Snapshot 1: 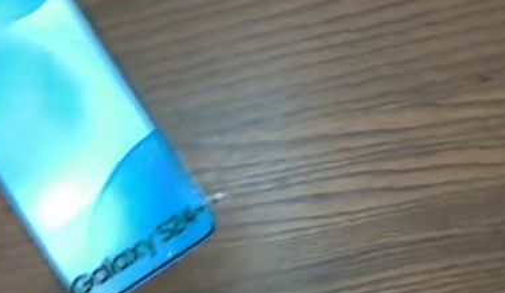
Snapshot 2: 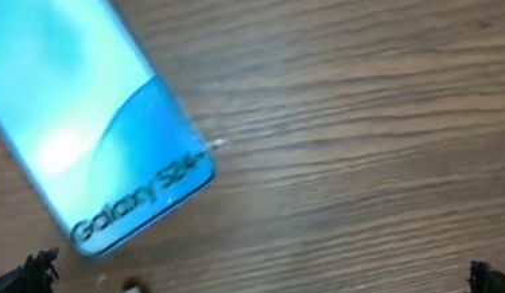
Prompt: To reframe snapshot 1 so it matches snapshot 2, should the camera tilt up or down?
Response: Down

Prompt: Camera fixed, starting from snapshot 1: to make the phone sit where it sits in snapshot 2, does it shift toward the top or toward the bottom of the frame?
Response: Toward the top

